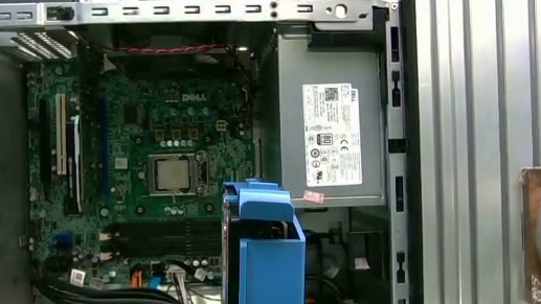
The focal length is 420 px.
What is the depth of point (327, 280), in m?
0.454
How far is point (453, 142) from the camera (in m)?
0.477
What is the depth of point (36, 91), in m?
0.444
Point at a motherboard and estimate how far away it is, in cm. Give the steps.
Pixel: (133, 155)
Edges: (29, 173), (253, 170)
Apparent span = sqrt((253 - 29)^2 + (173 - 170)^2) = 224 px
True span: about 24.2 cm
Distance from the camera = focal length * true span / apparent span = 420 * 24.2 / 224 = 45.4 cm
